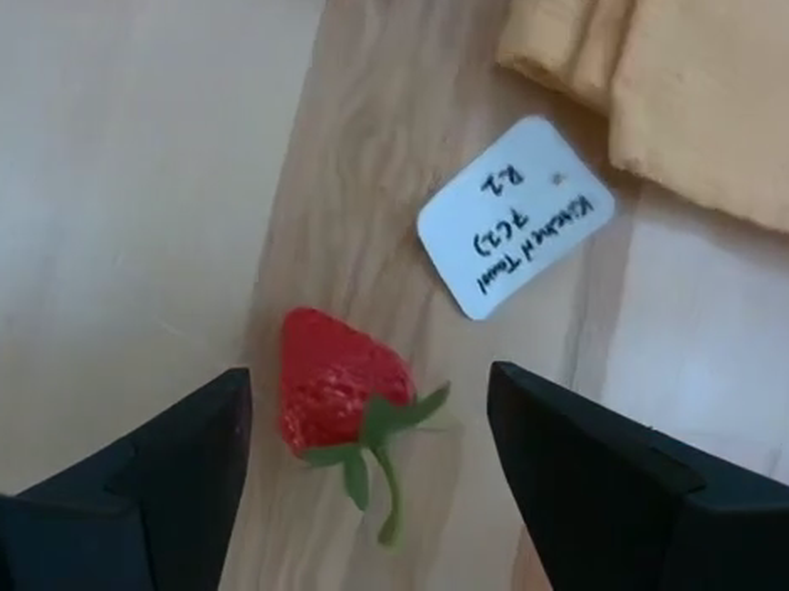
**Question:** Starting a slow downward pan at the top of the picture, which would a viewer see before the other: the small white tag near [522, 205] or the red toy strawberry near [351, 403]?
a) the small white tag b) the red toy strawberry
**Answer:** a

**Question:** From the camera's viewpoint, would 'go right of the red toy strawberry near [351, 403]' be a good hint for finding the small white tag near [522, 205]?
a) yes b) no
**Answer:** a

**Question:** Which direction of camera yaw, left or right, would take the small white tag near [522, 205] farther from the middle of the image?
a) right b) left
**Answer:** b

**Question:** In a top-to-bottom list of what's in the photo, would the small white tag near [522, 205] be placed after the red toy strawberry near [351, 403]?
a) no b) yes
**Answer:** a

